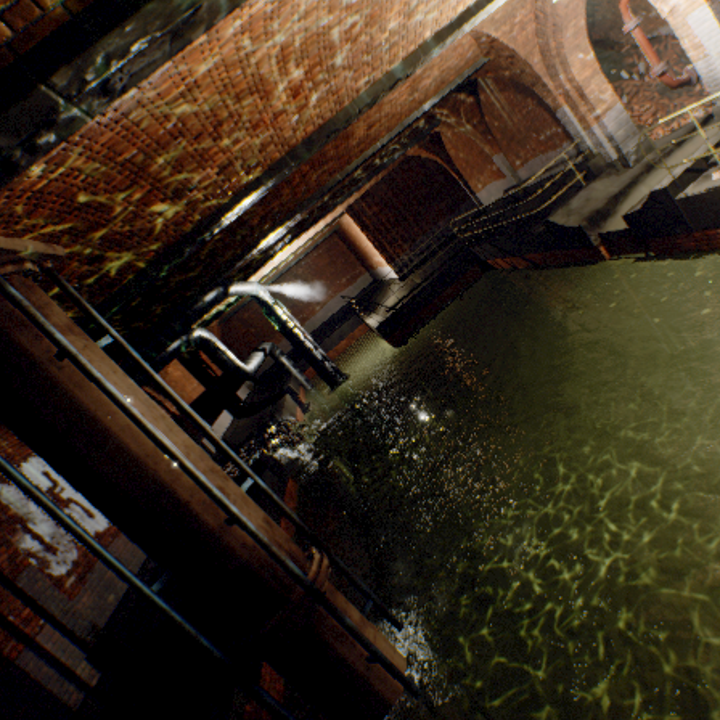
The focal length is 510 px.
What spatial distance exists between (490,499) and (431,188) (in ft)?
45.0

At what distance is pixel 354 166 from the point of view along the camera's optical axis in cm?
1236

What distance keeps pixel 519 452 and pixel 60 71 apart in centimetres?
1564

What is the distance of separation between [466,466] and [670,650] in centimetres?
998

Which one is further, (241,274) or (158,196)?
(241,274)

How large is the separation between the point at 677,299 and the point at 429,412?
42.8 ft

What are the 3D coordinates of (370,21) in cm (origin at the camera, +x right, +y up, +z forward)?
(15, 404, 604)

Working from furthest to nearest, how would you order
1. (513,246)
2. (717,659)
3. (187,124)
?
(513,246)
(717,659)
(187,124)

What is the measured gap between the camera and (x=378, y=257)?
23619 mm

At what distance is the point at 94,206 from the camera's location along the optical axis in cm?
554

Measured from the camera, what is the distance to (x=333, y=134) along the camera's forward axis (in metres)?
7.68

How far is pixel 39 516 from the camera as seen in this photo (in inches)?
383

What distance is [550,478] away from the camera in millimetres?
13671

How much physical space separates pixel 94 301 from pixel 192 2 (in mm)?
5475

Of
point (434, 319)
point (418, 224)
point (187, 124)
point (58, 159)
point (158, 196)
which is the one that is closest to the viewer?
point (58, 159)

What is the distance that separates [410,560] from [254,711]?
821 cm

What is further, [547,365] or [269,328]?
[269,328]

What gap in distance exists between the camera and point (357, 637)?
5.33 meters

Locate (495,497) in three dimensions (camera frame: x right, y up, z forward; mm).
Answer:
(4082, -4047, 14942)

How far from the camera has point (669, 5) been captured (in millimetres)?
8285

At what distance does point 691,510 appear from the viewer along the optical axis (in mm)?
9519

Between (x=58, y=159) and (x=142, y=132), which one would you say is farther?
(x=142, y=132)

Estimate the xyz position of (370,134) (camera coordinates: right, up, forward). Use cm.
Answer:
(30, 518, 1168)
